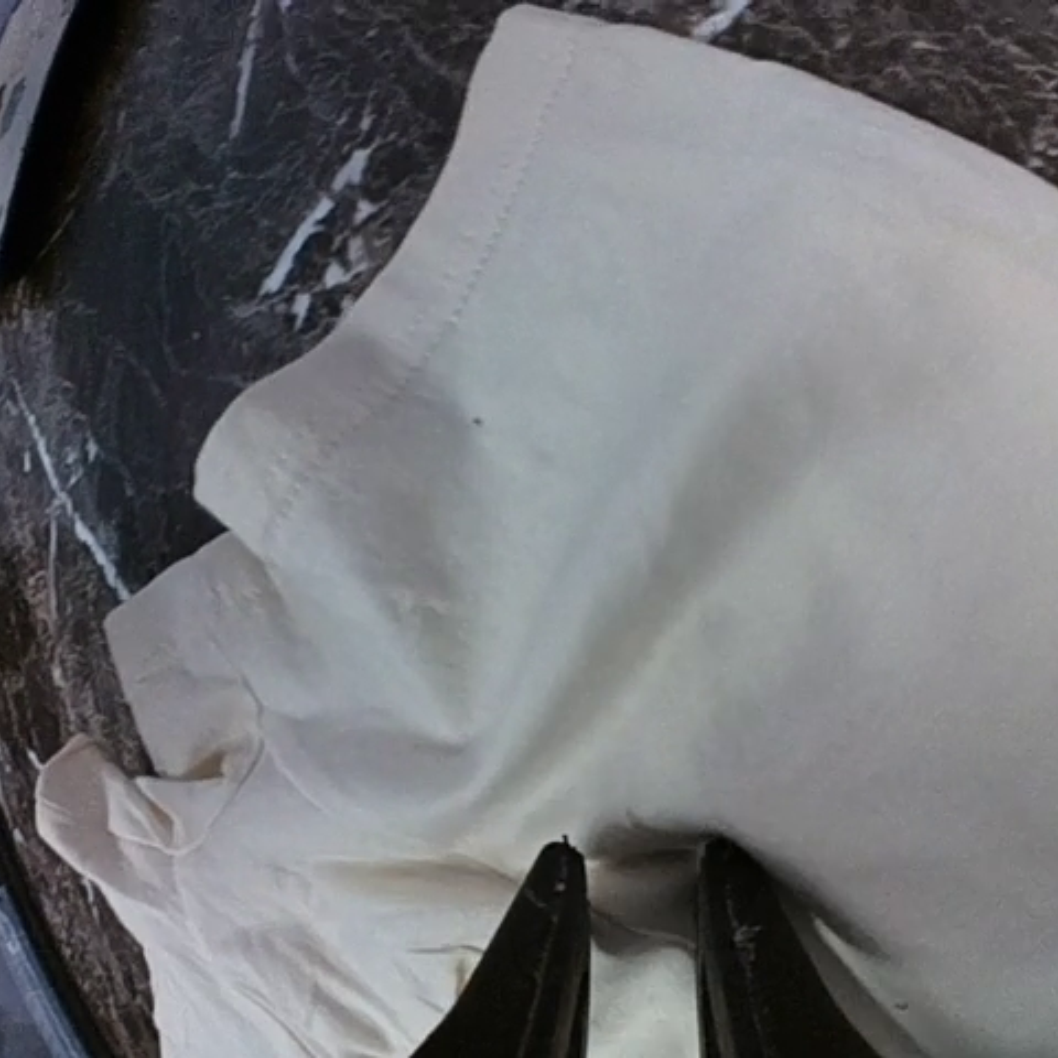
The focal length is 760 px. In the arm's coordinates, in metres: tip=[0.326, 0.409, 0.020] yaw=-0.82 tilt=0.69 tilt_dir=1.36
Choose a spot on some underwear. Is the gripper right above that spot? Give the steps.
Underwear: pixel (838, 486)
Going straight down, the gripper lands at: (643, 912)
Error right in the image ≈ 0.026 m
Error up in the image ≈ 0.056 m
Image right, in the arm's axes = (cos(yaw), sin(yaw)) = (cos(-0.82), sin(-0.82)) = (0.682, -0.731)
Image up, in the arm's axes = (-sin(yaw), cos(yaw)) = (0.731, 0.682)
Move = error right × image right + error up × image up = 0.026 × (0.682, -0.731) + 0.056 × (0.731, 0.682) = (0.059, 0.019) m
Goal = tip + move = (0.326, 0.409) + (0.059, 0.019) = (0.385, 0.428) m
Distance to move = √(0.059² + 0.019²) = 0.062 m
Lined up (within 0.02 m)? 0.062 ≥ 0.02, so no
